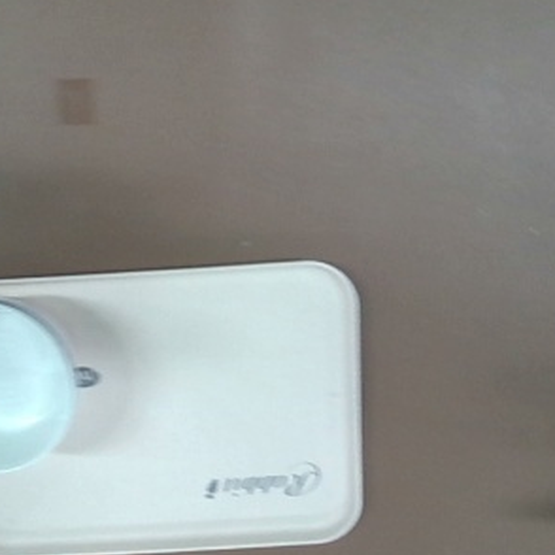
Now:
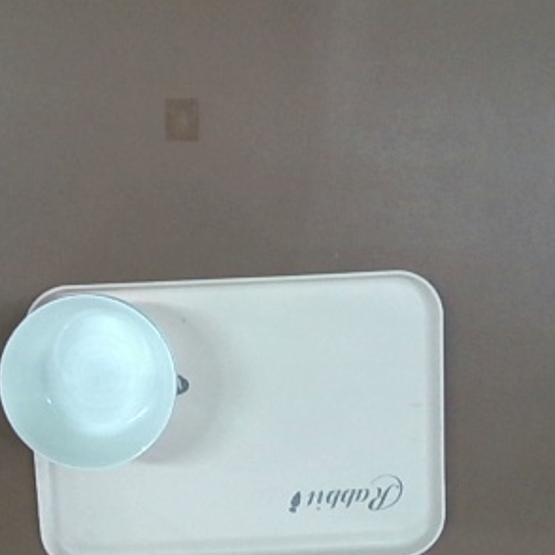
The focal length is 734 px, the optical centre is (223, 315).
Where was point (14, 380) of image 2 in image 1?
out of view
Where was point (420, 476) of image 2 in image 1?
[336, 463]
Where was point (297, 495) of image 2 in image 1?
[214, 483]
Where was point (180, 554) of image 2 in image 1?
[99, 539]
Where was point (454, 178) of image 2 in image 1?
[370, 159]
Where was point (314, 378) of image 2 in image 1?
[226, 369]
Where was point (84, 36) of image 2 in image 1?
out of view
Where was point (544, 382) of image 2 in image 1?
[465, 369]
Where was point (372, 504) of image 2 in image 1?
[291, 491]
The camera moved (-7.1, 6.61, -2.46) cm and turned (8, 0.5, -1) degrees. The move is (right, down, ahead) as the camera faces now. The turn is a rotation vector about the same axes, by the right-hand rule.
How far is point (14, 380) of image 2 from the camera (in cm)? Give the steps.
Same point in image 1: out of view, so can't triangulate
Estimated depth: about 49.5 cm
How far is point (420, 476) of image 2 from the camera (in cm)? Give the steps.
Same point in image 1: (336, 463)
Lens distortion: small
With the camera's turn undone = (336, 463) rotated by (-8, -0.5, 1) degrees = (330, 575)
Parallax in y = 575 - 476 = 99 px
Pixels from centre = 575 - 315 = 260 px
Depth = (focal length * move down - pixels from centre * move ahead) / parallax = (734 * 6.61 - 260 * (-2.46)) / 99 = (4851.74 - (-639.6)) / 99 = 5491.34 / 99 = 55.5 cm
